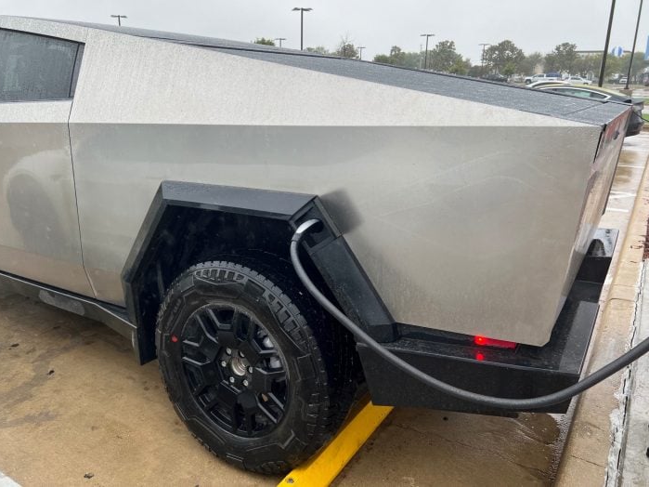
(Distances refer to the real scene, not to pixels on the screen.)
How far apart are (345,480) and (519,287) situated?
1.18 m

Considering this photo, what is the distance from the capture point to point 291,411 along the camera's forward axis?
6.71ft

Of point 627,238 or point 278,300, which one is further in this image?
point 627,238

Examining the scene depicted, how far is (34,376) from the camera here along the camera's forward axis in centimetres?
303

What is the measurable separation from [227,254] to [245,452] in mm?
797

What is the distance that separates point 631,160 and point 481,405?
11.8 metres

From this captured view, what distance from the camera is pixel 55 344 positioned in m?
3.39

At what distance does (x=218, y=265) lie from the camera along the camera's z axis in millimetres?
2094

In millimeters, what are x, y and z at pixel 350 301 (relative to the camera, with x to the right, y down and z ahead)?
(88, 196, 1872)

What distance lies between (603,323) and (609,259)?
1.57m

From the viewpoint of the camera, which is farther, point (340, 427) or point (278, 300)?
point (340, 427)

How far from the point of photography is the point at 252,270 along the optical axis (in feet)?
6.69

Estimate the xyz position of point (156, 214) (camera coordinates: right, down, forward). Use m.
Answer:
(-0.66, -0.11, 2.18)

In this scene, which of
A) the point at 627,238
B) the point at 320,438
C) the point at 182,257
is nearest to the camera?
the point at 320,438

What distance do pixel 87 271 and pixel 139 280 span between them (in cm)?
40

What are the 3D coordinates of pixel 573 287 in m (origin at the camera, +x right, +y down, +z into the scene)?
(1.00, 0.18, 2.23)

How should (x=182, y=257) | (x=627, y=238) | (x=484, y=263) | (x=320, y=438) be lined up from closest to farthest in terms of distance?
(x=484, y=263)
(x=320, y=438)
(x=182, y=257)
(x=627, y=238)

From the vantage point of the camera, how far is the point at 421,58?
7456cm

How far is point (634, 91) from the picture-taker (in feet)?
183

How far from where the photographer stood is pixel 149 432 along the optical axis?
103 inches

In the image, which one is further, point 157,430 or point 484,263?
point 157,430

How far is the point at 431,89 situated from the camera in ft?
6.10

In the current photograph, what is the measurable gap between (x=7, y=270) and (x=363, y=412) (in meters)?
2.14
